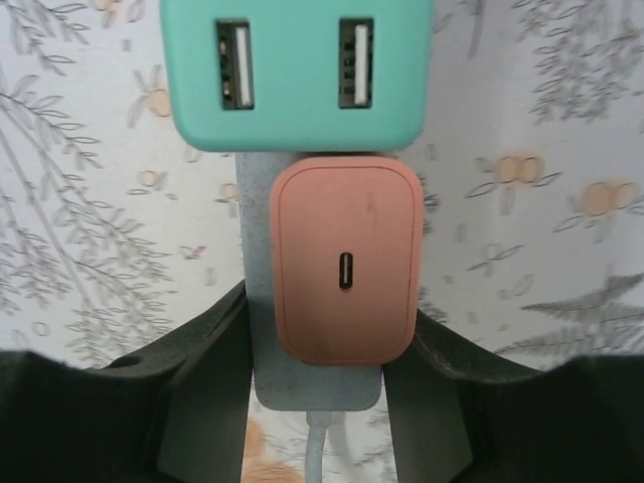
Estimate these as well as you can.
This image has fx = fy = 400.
What's the depth of point column 77, row 202 in this frame?
14.2 centimetres

What's the depth of point column 395, row 110 in this frame?
6.0 centimetres

What's the depth of point column 395, row 199 in this frame?
7.0 centimetres

What's the depth of point column 539, row 270 in this frame?
15.5 centimetres

What's the depth of point column 570, row 140 in this frame?
13.7 centimetres

What's the depth of point column 445, row 465 in this frame?
7.0 centimetres

camera to point column 127, row 346 distance pls
16.5 centimetres

Estimate the distance that separates point column 395, row 110 and point column 539, row 270.
12.5 centimetres

